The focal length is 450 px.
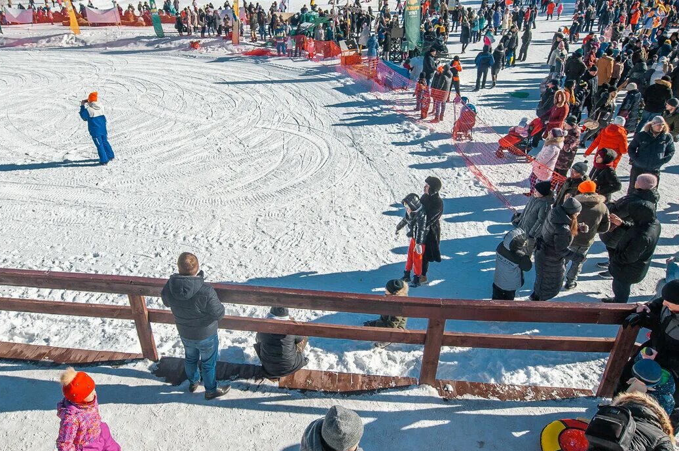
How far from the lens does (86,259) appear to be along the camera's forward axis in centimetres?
702

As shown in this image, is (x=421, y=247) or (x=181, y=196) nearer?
(x=421, y=247)

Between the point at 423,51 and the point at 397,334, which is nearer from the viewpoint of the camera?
the point at 397,334

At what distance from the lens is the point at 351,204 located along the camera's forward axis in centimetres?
851

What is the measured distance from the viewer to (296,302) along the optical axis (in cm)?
358

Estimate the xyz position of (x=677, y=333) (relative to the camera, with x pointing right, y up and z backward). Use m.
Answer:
(2.37, -0.74, -3.34)

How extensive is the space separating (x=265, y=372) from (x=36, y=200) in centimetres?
731

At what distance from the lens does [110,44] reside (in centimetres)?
2267

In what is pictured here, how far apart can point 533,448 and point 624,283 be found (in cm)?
286

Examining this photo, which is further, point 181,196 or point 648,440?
point 181,196

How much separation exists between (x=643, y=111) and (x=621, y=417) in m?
9.44

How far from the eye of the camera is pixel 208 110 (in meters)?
13.3

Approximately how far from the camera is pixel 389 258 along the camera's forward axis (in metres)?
7.05

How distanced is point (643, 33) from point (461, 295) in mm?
18711

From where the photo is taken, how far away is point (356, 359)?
15.9ft

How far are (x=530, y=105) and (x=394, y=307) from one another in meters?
11.7

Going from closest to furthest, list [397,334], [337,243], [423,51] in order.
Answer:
[397,334]
[337,243]
[423,51]

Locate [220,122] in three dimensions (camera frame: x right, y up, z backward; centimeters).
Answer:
(-342, 298, -1246)

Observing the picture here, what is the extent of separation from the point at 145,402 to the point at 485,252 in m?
5.21

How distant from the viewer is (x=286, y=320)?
151 inches

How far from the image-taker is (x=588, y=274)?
21.4ft

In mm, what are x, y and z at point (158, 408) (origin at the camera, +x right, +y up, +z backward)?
(-1555, -1541, -3904)

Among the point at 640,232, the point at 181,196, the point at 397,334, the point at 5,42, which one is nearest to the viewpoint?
the point at 397,334
